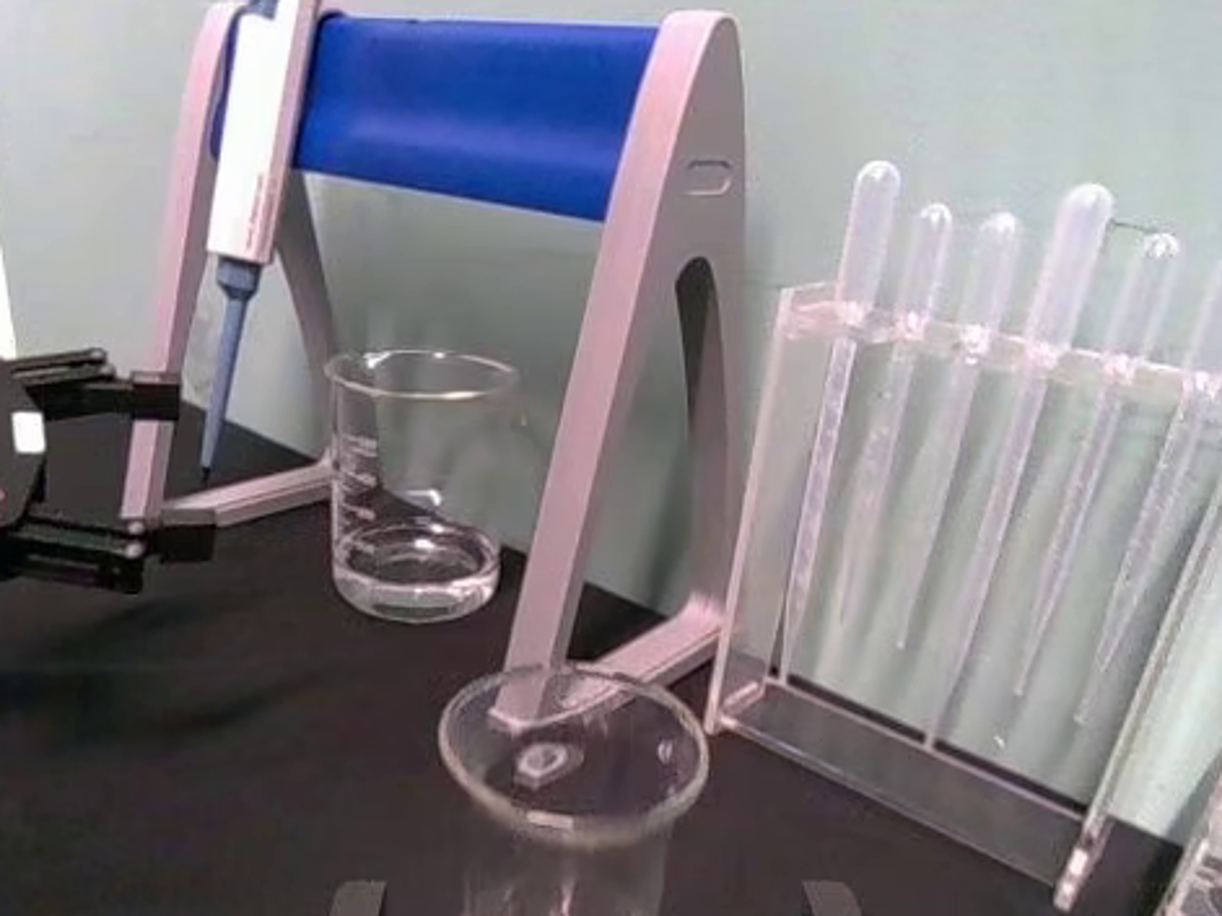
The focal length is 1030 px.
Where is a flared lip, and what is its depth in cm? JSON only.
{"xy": [481, 367], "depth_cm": 51.4}
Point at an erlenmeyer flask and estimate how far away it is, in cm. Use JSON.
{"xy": [579, 867], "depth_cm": 15.6}
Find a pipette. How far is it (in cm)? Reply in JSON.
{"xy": [1142, 297], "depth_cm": 31.4}
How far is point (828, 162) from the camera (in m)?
0.409
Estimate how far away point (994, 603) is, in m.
0.412
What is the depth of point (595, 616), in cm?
52.3
